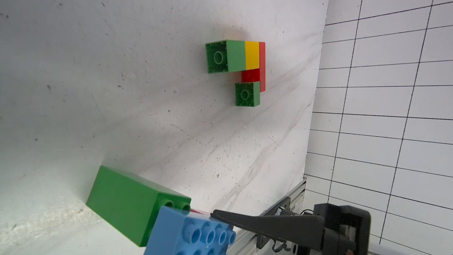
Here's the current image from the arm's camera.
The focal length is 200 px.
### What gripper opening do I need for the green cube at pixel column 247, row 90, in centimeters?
Around 3.7 cm.

